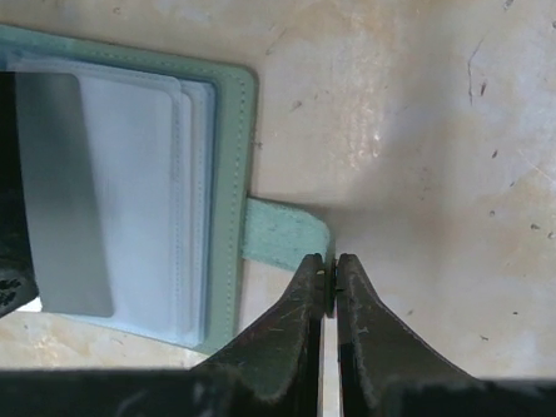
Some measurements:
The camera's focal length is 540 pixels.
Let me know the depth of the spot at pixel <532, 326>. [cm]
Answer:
Around 16.0 centimetres.
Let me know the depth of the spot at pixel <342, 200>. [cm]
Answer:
Around 16.7 centimetres.
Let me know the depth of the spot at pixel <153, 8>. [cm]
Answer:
Around 16.5 centimetres.
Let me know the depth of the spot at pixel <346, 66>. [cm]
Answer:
Around 15.2 centimetres.
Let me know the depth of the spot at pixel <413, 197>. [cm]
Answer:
Around 15.9 centimetres.
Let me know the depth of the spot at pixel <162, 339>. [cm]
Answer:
Around 20.2 centimetres.
